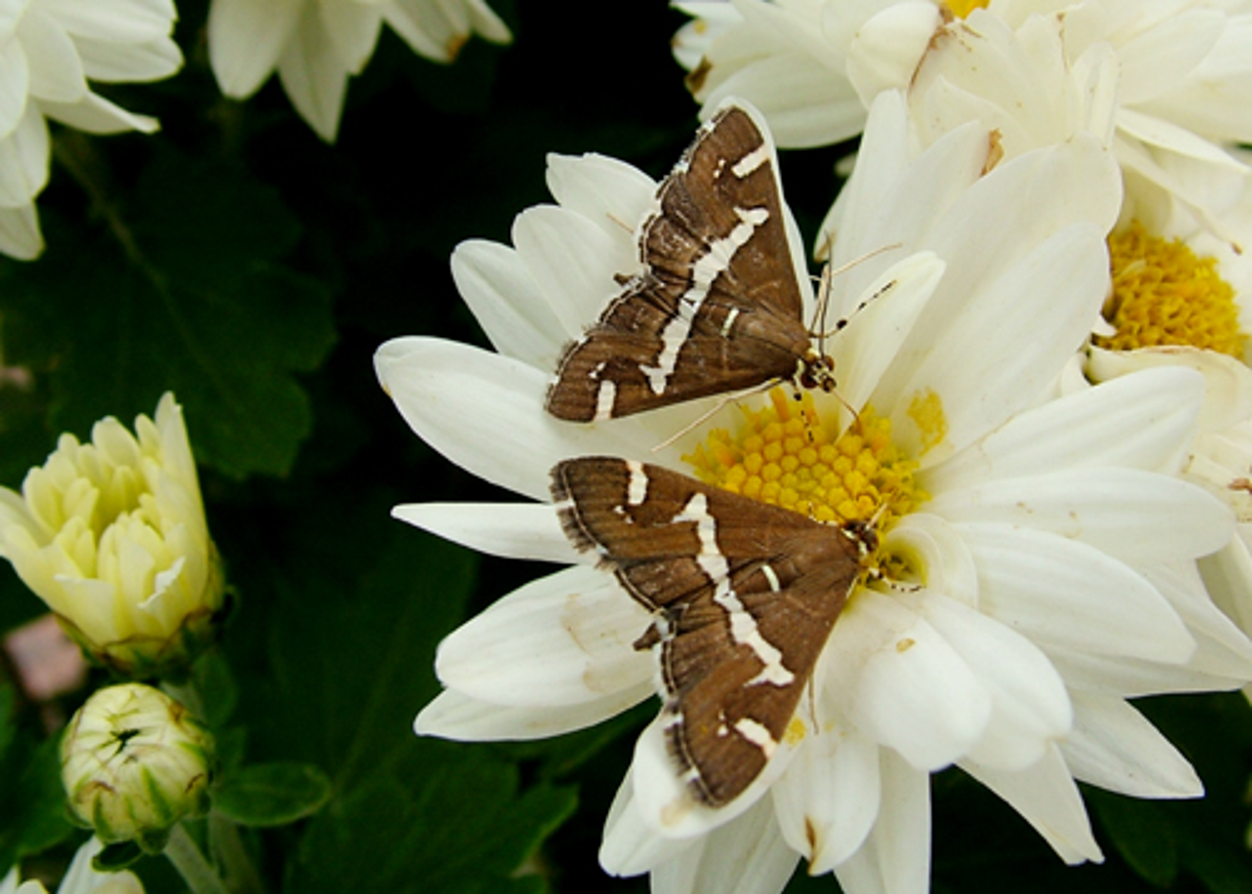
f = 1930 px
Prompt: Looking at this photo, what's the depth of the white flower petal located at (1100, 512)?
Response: 11 centimeters.

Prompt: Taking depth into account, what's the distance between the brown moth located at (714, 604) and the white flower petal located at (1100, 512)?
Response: 2 centimeters.

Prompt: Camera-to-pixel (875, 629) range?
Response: 12 centimeters.

